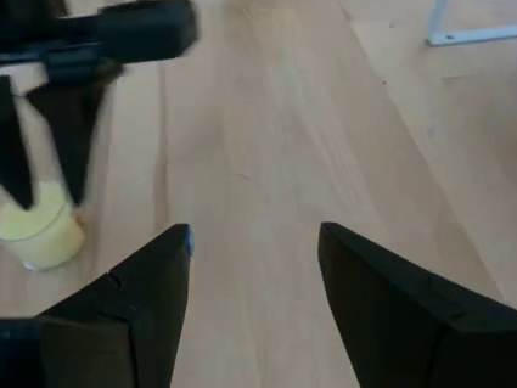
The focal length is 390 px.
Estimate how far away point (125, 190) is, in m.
0.296
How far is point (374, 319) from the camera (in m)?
0.076
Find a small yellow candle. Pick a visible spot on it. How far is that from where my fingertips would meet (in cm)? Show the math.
Where the fingertips would meet: pixel (254, 239), depth ≈ 10.9 cm
Small yellow candle: pixel (39, 231), depth ≈ 23.9 cm
Ahead = object depth − fingertip depth = 23.9 − 10.9 = 13.0 cm
Right of the fingertips ≈ -11.8 cm
Down from the fingertips ≈ 1.8 cm
Distance = √(ahead² + right² + down²) = √(13.0² + (-11.8)² + 1.8²) = 17.6 cm
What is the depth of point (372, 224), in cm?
25.5
